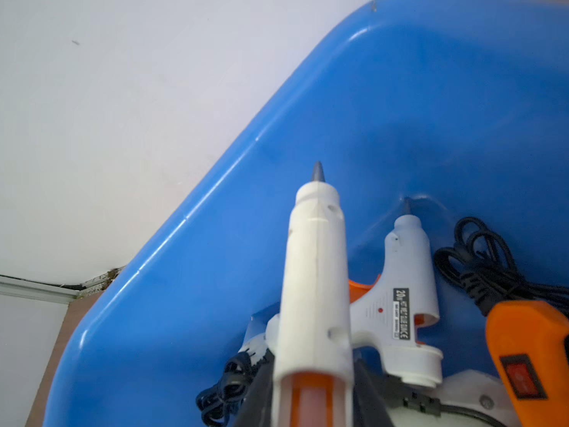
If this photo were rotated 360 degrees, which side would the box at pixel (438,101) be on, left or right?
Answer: right
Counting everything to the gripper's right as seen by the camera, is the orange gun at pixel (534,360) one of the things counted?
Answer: yes
